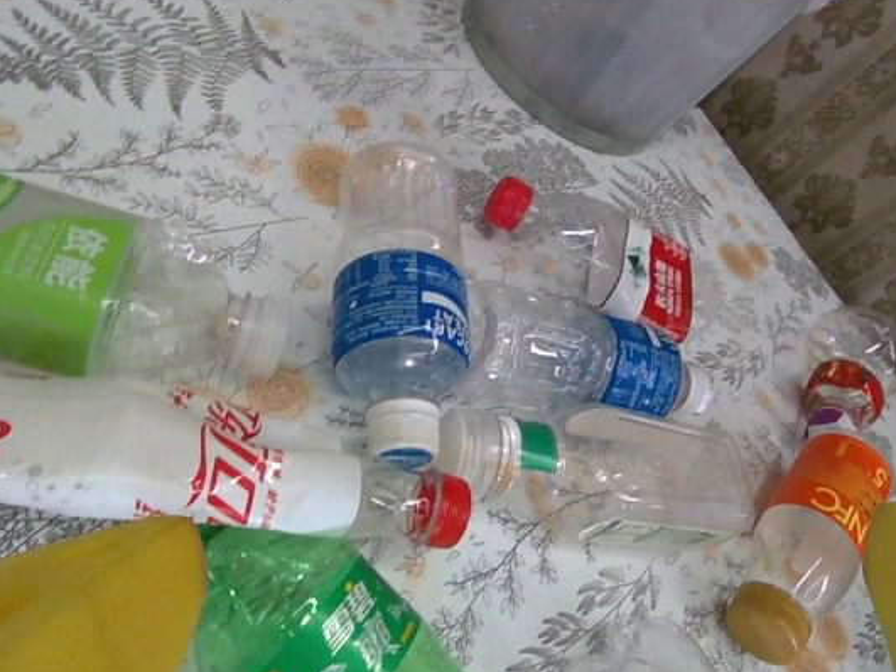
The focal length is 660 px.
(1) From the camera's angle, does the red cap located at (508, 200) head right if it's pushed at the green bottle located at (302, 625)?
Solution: no
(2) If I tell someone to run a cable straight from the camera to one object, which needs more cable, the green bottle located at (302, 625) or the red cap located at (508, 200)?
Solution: the red cap
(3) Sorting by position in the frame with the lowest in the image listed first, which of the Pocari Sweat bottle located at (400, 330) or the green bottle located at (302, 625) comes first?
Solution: the green bottle
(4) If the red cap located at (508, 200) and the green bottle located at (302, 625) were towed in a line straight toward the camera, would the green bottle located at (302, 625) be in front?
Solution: yes
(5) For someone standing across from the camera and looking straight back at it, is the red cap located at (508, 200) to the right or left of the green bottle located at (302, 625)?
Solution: left
